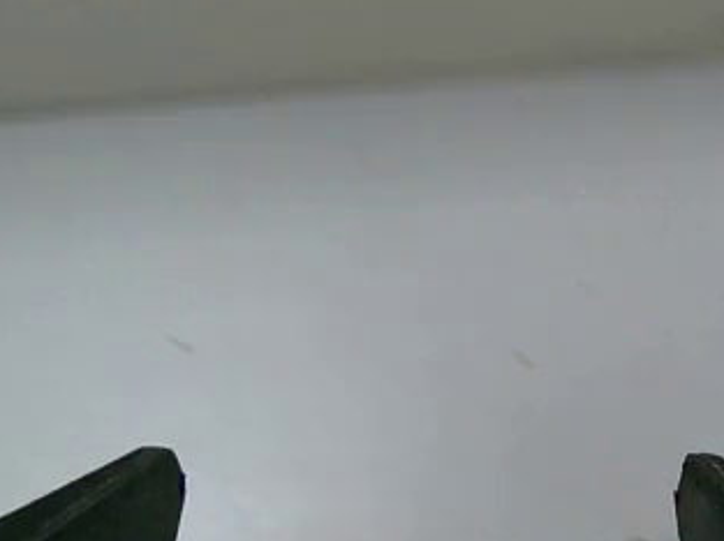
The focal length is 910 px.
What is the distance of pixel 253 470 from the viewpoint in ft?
1.645

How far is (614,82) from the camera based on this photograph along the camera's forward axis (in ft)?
2.250

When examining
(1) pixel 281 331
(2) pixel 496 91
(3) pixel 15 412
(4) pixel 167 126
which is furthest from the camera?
(2) pixel 496 91

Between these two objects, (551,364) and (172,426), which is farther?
(551,364)

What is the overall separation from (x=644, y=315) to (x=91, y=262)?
347 millimetres

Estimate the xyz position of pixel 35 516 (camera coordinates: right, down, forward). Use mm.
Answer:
(-40, 30, 113)

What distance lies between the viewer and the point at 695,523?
131 mm

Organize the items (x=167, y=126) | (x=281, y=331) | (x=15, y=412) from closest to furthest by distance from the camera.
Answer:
(x=15, y=412)
(x=281, y=331)
(x=167, y=126)

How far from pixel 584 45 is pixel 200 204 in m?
0.298

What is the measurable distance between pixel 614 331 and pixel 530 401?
0.263ft

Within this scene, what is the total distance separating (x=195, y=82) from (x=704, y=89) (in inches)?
15.07

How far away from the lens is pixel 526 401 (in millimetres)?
547

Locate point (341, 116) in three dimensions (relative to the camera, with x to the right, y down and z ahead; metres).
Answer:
(-0.012, -0.101, 0.627)

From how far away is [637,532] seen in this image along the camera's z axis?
517mm

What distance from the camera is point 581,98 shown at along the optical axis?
67.2cm

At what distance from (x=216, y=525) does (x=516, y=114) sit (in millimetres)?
355

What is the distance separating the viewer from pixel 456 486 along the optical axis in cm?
51.4

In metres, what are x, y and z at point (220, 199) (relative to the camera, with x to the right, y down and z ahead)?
(-0.086, -0.042, 0.582)

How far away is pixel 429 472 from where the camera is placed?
51.5cm

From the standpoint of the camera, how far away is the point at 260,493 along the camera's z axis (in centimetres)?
49.5

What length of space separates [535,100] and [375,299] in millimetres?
208

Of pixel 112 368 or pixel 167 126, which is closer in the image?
pixel 112 368

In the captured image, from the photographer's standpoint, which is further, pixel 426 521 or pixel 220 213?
pixel 220 213
